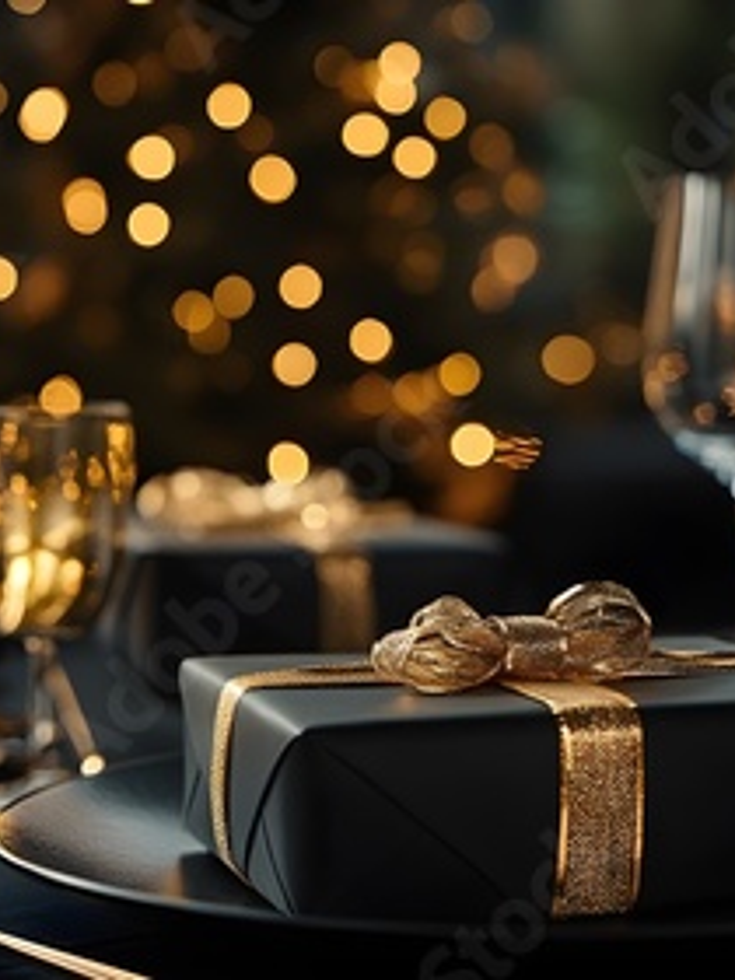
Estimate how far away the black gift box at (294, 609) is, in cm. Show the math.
Endpoints: (107, 611), (504, 606)
Real size ≈ 25.5 cm
Apparent size = √((504 − 107)² + (611 − 606)²) = 397 px
Focal length ≈ 2360 px
Depth = focal length × real size / apparent size = 2360 × 25.5 / 397 = 151.6 cm
